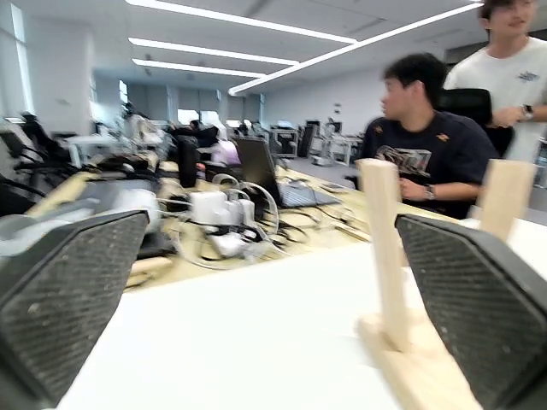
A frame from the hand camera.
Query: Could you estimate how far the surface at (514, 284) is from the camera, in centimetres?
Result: 5.1 cm.
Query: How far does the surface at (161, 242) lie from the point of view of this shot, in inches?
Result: 22.8 in.
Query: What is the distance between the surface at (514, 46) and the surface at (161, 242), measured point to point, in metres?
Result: 1.608 m.
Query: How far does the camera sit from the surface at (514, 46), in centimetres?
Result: 109.9 cm.
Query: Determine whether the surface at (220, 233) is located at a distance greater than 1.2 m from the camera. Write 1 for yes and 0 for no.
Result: 0
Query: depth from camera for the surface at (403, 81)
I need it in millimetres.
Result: 1048 mm.
